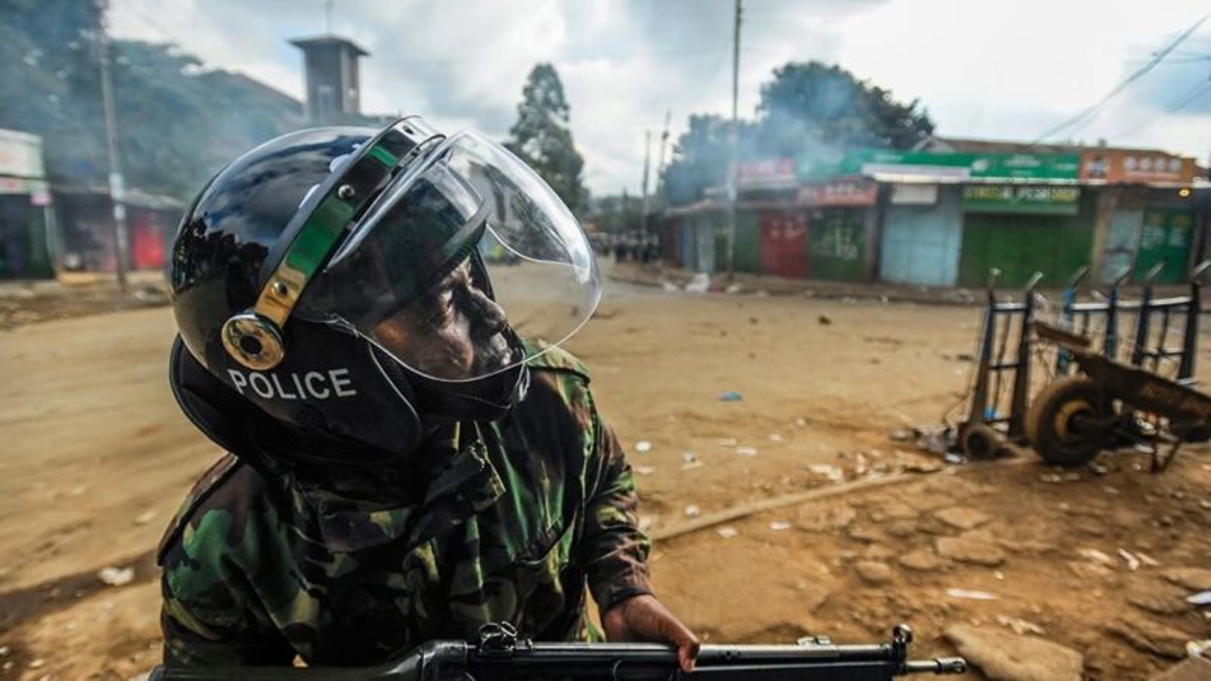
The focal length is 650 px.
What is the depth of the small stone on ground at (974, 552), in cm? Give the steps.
Edges: (934, 544), (1006, 554)
Real size: about 36.4 cm
Size in pixels = sqrt((1006 - 934)^2 + (554 - 544)^2) = 73 px
Distance from the camera = focal length * real size / size in pixels = 650 * 36.4 / 73 = 324.1 cm
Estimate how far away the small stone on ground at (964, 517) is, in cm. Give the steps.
Edges: (933, 515), (987, 521)
Real size: about 30.1 cm
Size in pixels = sqrt((987 - 933)^2 + (521 - 515)^2) = 54 px
Distance from the camera = focal length * real size / size in pixels = 650 * 30.1 / 54 = 362.3 cm
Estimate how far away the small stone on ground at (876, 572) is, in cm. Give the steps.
Edges: (854, 568), (893, 574)
Real size: about 18.8 cm
Size in pixels = sqrt((893 - 854)^2 + (574 - 568)^2) = 39 px
Distance from the camera = focal length * real size / size in pixels = 650 * 18.8 / 39 = 313.3 cm
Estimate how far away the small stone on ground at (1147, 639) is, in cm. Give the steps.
Edges: (1103, 623), (1187, 652)
Real size: about 35.3 cm
Size in pixels = sqrt((1187 - 1103)^2 + (652 - 623)^2) = 89 px
Distance from the camera = focal length * real size / size in pixels = 650 * 35.3 / 89 = 257.8 cm
